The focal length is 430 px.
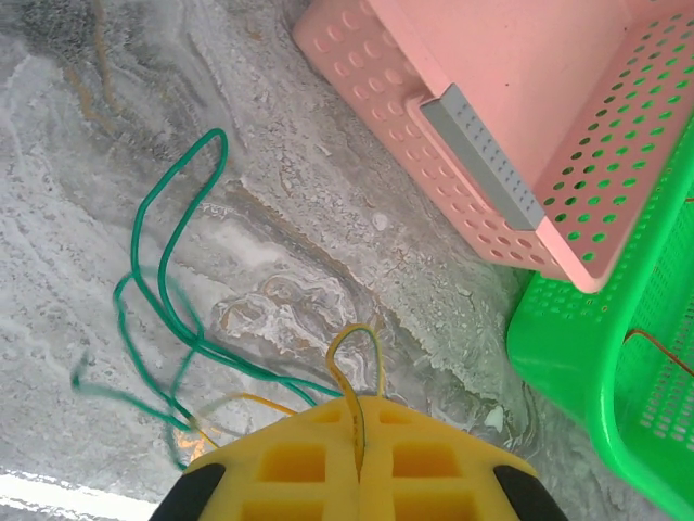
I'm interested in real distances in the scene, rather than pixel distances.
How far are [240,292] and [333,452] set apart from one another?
15.9cm

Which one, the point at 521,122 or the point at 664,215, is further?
the point at 521,122

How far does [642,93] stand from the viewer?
0.974 feet

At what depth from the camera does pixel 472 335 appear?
11.78 inches

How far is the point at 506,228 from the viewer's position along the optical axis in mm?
236

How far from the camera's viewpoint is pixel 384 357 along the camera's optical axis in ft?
0.866

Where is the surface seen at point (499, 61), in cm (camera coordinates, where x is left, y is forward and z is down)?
(-10.1, 29.0, -13.7)

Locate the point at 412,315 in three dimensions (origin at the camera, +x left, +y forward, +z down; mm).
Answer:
(-38, 272, 35)

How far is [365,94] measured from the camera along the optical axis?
0.215 meters

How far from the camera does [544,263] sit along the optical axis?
0.230m

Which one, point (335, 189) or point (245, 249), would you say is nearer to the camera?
point (245, 249)

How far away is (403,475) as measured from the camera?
0.071 m

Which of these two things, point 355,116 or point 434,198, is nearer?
point 355,116

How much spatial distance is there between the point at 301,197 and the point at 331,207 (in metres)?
0.018

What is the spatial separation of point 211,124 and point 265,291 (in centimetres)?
8.7

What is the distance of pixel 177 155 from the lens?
19.8cm

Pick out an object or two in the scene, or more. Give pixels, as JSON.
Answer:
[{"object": "yellow cable", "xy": [331, 364]}]

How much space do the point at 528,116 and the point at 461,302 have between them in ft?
0.472
